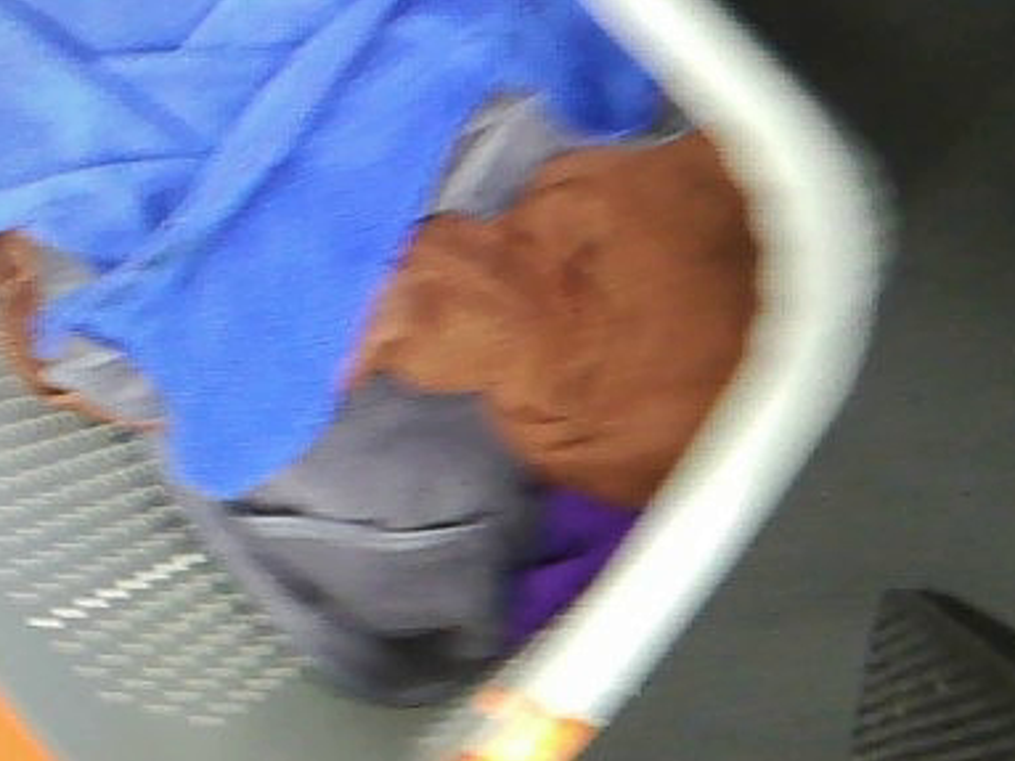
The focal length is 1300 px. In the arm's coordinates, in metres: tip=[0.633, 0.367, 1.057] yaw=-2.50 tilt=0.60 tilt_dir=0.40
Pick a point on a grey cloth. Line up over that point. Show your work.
Grey cloth: at (382, 534)
Going straight down, the gripper lands at: (788, 368)
Gap right in the picture ≈ -0.143 m
Gap up in the picture ≈ -0.096 m
Picture right, in the arm's axes = (cos(yaw), sin(yaw)) = (cos(-2.50), sin(-2.50)) = (-0.801, -0.598)
Picture up, in the arm's axes = (-sin(yaw), cos(yaw)) = (0.598, -0.801)
Move = gap right · picture right + gap up · picture up = -0.143 · (-0.801, -0.598) + (-0.096) · (0.598, -0.801) = (0.057, 0.162) m
New position = tip + move = (0.633, 0.367) + (0.057, 0.162) = (0.690, 0.529) m
Length of the move = √(0.057² + 0.162²) = 0.172 m
Lined up before moving (within 0.02 m)? 0.172 ≥ 0.02, so no
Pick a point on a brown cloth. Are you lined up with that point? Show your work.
Brown cloth: at (594, 308)
Going straight down, the gripper lands at: (788, 368)
Gap right in the picture ≈ -0.081 m
Gap up in the picture ≈ -0.017 m (measured in the arm's xy plane; from this camera angle, the point appears above the landing spot)
Picture right, in the arm's axes = (cos(yaw), sin(yaw)) = (cos(-2.50), sin(-2.50)) = (-0.801, -0.598)
Picture up, in the arm's axes = (-sin(yaw), cos(yaw)) = (0.598, -0.801)
Move = gap right · picture right + gap up · picture up = -0.081 · (-0.801, -0.598) + (-0.017) · (0.598, -0.801) = (0.055, 0.062) m
New position = tip + move = (0.633, 0.367) + (0.055, 0.062) = (0.688, 0.429) m
Length of the move = √(0.055² + 0.062²) = 0.083 m
Lined up (within 0.02 m)? 0.083 ≥ 0.02, so no
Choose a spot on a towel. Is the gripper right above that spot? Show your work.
Towel: at (173, 112)
Going straight down, the gripper lands at: (788, 368)
Gap right in the picture ≈ -0.218 m
Gap up in the picture ≈ 0.033 m
Picture right, in the arm's axes = (cos(yaw), sin(yaw)) = (cos(-2.50), sin(-2.50)) = (-0.801, -0.598)
Picture up, in the arm's axes = (-sin(yaw), cos(yaw)) = (0.598, -0.801)
Move = gap right · picture right + gap up · picture up = -0.218 · (-0.801, -0.598) + 0.033 · (0.598, -0.801) = (0.194, 0.104) m
New position = tip + move = (0.633, 0.367) + (0.194, 0.104) = (0.827, 0.471) m
Length of the move = √(0.194² + 0.104²) = 0.220 m
Lined up (within 0.02 m)? 0.220 ≥ 0.02, so no
